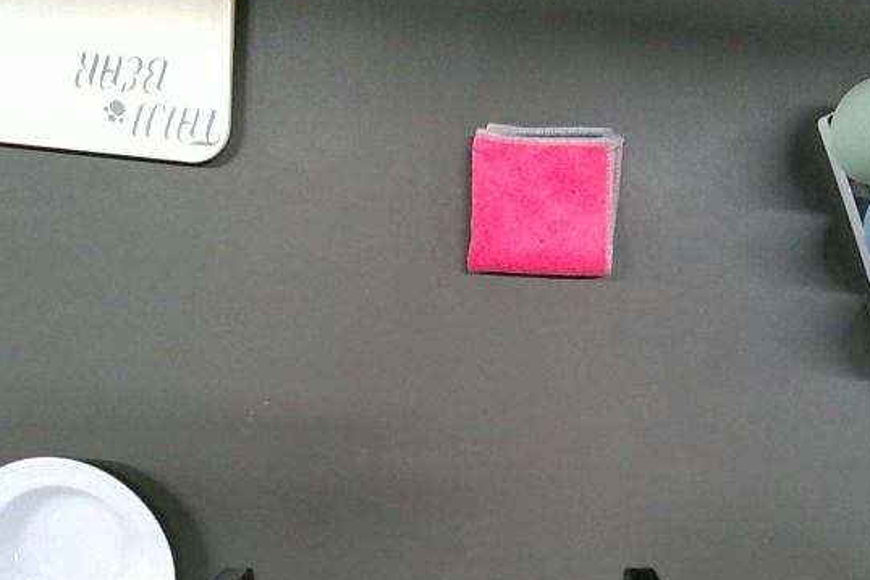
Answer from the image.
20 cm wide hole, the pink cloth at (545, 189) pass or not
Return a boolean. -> True
